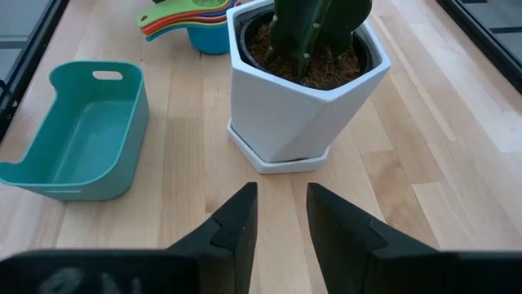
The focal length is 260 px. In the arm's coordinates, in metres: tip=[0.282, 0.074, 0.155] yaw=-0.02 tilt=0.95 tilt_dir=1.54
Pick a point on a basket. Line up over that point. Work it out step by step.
Basket: pixel (77, 134)
Spot straight below the gripper: (267, 265)
Error right in the image ≈ -0.227 m
Error up in the image ≈ 0.139 m
Image right, in the arm's axes = (cos(yaw), sin(yaw)) = (cos(-0.02), sin(-0.02)) = (1.000, -0.020)
Image up, in the arm's axes = (-sin(yaw), cos(yaw)) = (0.020, 1.000)
Move = error right × image right + error up × image up = -0.227 × (1.000, -0.020) + 0.139 × (0.020, 1.000) = (-0.224, 0.144) m
Goal = tip + move = (0.282, 0.074) + (-0.224, 0.144) = (0.058, 0.218) m
Distance to move = √((-0.224)² + 0.144²) = 0.266 m
Lined up already (within 0.02 m)? 0.266 ≥ 0.02, so no
